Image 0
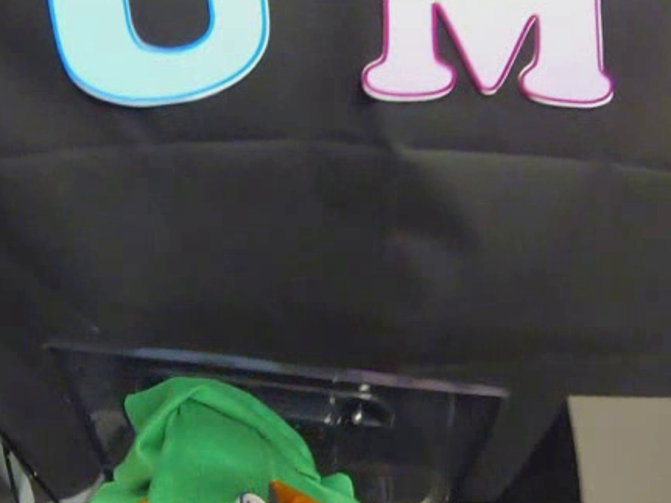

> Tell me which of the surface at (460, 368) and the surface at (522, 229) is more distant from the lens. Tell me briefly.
The surface at (460, 368) is farther.
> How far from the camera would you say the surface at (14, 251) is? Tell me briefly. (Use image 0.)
Looks like 73.6 cm.
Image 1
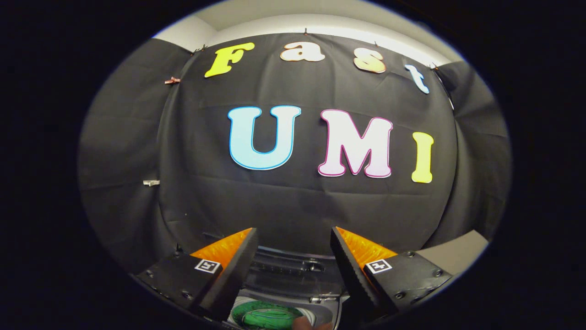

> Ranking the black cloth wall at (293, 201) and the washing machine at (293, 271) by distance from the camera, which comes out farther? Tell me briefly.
The black cloth wall is further.
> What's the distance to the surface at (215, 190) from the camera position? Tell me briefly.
64.2 cm, roughly.
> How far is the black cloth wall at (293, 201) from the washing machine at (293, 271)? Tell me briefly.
Close to 40.9 cm.
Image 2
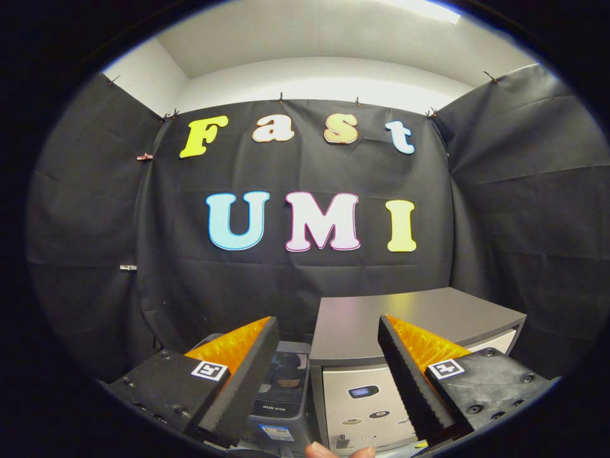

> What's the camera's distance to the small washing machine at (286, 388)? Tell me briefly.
41.3 cm.
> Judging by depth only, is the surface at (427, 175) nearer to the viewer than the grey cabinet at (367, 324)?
no
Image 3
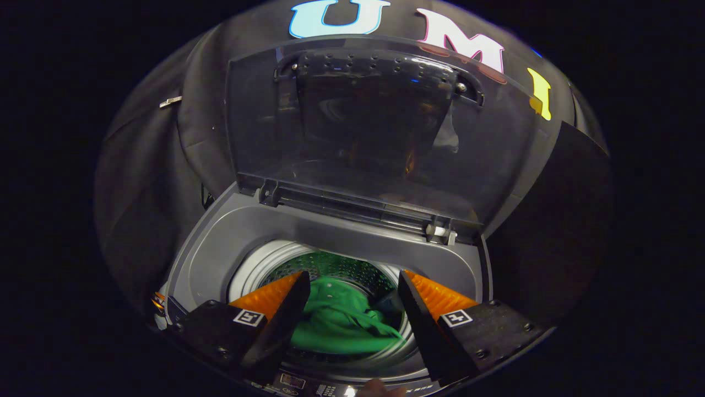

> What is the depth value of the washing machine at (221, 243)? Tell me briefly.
Looks like 18.5 cm.
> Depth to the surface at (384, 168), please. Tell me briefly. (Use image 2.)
It's 104.2 cm away.
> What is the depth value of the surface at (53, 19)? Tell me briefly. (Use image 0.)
Somewhere near 54.2 cm.
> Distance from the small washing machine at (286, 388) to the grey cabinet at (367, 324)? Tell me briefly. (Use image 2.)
Around 37.1 cm.
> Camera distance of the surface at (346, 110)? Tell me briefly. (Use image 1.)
The surface at (346, 110) sits about 59.9 cm away.
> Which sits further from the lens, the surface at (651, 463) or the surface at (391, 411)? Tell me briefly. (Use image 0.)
I think the surface at (391, 411).
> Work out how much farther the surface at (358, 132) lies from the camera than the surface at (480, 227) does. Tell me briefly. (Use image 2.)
29.2 cm.
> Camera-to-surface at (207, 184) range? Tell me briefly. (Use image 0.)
Maybe 68.8 cm.
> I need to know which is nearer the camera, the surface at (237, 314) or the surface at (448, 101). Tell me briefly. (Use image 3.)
It looks like the surface at (237, 314) is nearer.
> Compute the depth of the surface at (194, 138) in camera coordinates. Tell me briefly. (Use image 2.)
105.6 cm, roughly.
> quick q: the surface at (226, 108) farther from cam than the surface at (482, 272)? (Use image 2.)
yes
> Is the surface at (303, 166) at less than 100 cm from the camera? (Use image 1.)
yes
